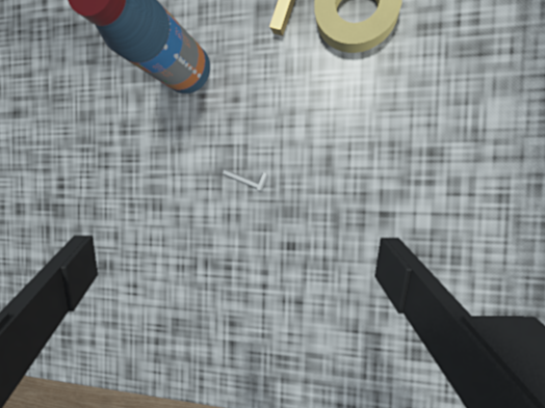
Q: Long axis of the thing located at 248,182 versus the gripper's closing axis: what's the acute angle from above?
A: 22°
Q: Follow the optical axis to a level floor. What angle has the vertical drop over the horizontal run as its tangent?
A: 80°
